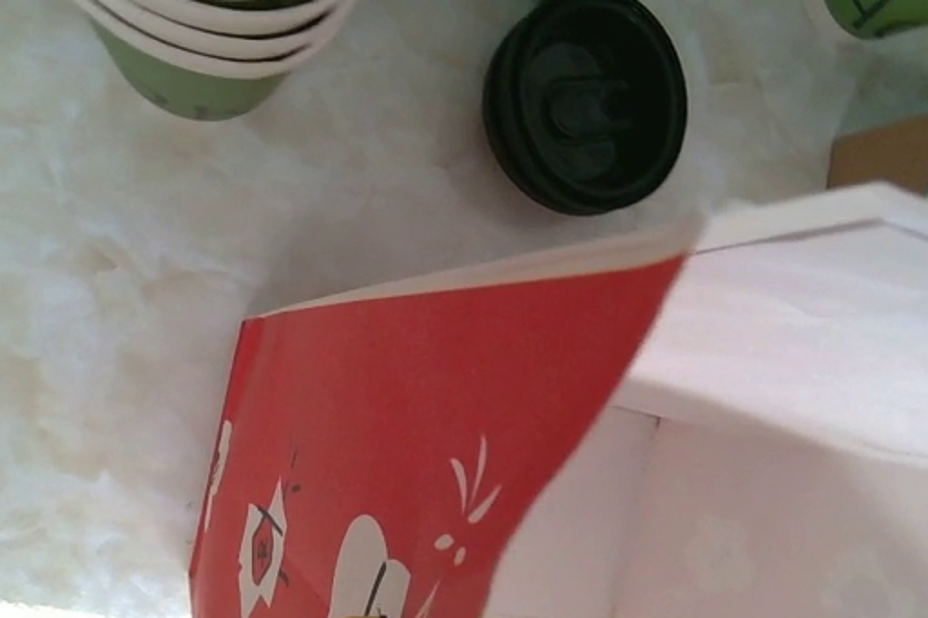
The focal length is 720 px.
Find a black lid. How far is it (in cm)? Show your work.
Pixel: (586, 102)
Edge pixels: (514, 29), (664, 179)
Apparent size = √((664 − 514)² + (179 − 29)²) = 212 px
Real size ≈ 9.0 cm
Depth = focal length × real size ÷ apparent size = 720 × 9.0 ÷ 212 = 30.6 cm
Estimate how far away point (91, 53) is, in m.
0.263
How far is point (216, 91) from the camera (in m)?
0.210
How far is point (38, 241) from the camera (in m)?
0.264
